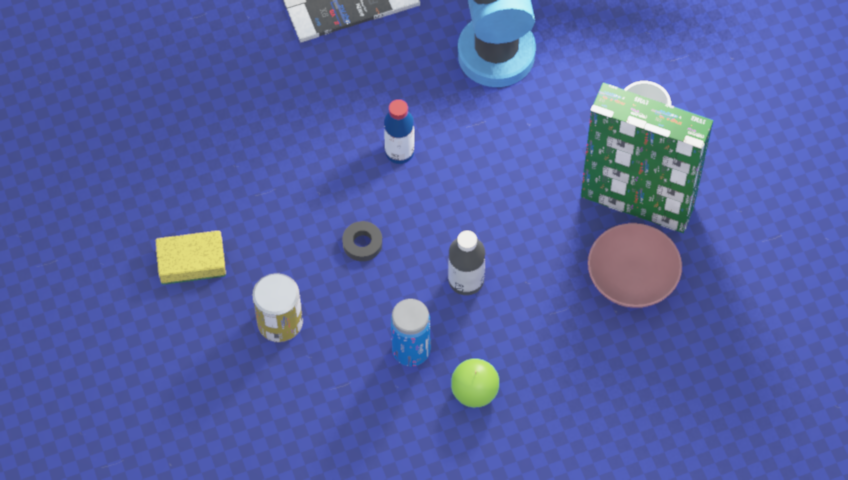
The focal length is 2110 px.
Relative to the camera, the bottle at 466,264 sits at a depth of 3.40 metres.
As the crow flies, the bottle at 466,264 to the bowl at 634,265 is 0.30 metres.
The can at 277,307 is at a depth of 3.36 metres.
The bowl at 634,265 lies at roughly 3.51 metres from the camera.
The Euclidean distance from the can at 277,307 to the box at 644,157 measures 0.64 metres.
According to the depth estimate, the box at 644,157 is 3.39 metres from the camera.
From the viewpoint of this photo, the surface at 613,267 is 3.51 metres away.
